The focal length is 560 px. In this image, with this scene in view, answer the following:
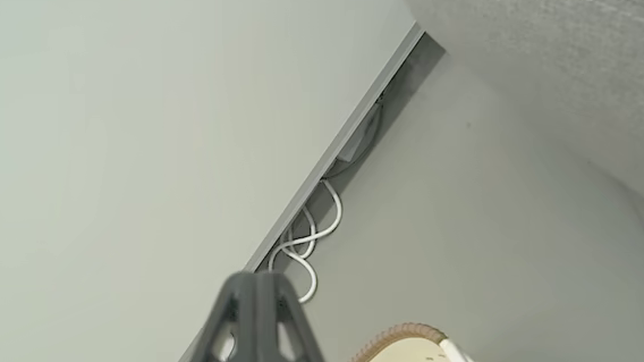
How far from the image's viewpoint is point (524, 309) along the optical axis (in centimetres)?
56.4

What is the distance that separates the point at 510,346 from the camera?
21.89 inches

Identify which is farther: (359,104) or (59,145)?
(359,104)

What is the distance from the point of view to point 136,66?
0.694m

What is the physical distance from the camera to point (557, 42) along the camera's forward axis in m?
0.256

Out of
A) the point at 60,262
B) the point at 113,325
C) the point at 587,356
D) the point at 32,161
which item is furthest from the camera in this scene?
the point at 113,325

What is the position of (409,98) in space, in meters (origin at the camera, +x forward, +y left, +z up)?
(0.868, -0.127, 0.120)

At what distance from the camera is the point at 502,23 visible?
29.7 cm

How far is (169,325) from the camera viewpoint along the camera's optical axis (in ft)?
2.912

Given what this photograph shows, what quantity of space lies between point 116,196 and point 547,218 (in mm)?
542

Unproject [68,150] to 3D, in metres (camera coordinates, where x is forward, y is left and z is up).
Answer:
(0.708, 0.332, 0.042)

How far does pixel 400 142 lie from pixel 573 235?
324 mm

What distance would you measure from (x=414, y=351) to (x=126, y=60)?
48.5 cm

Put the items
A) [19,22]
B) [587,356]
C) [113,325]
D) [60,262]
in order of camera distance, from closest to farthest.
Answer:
[587,356] < [19,22] < [60,262] < [113,325]

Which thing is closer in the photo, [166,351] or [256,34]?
[256,34]

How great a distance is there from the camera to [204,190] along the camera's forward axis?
2.619 ft

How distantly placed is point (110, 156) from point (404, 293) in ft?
1.394

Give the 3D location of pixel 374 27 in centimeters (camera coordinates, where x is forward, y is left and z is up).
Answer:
(78.0, -6.6, 20.0)

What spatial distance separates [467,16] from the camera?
1.096ft

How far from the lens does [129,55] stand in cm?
68.6

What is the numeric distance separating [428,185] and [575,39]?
0.519m

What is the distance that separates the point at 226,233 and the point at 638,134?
0.672 m
